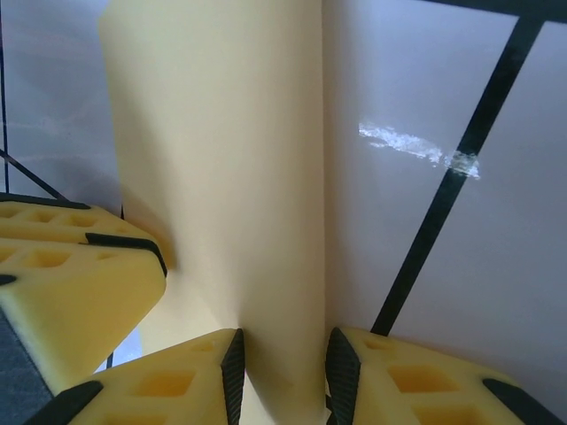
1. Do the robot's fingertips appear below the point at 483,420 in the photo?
No.
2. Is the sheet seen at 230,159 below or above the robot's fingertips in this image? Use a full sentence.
The sheet seen at 230,159 appears above the robot's fingertips in the image.
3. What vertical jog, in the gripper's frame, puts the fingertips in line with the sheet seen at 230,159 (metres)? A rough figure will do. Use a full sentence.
The TCP, moving up or down in the tool frame to center on the sheet seen at 230,159, needs to go 0.04m up.
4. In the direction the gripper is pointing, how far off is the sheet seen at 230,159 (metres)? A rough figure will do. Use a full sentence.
Along the tool axis, the sheet seen at 230,159 sits beyond the tool tip by 0.02m.
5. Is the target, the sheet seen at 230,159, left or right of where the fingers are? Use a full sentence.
To bring the tool in line with the sheet seen at 230,159, nudge it left.
